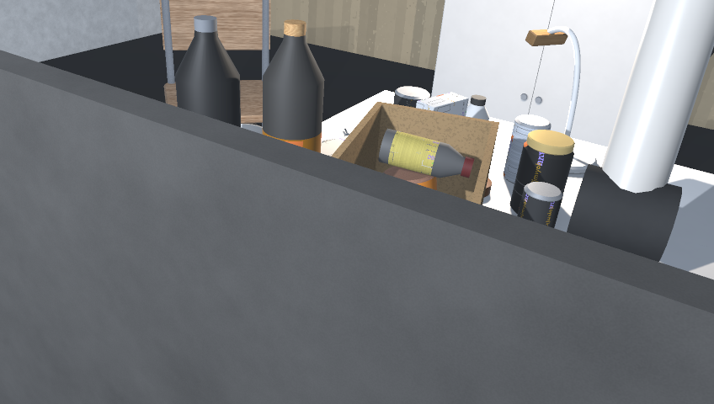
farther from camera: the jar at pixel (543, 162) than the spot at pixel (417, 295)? yes
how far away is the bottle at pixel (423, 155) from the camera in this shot 861 millimeters
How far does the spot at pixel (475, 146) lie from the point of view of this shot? 953 millimeters
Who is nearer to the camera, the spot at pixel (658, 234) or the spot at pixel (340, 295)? the spot at pixel (340, 295)
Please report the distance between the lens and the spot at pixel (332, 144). 1162 millimeters
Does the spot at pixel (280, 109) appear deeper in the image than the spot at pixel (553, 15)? no
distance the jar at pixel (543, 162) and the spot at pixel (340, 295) 782 millimeters
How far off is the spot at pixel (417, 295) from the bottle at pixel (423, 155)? 647 millimeters
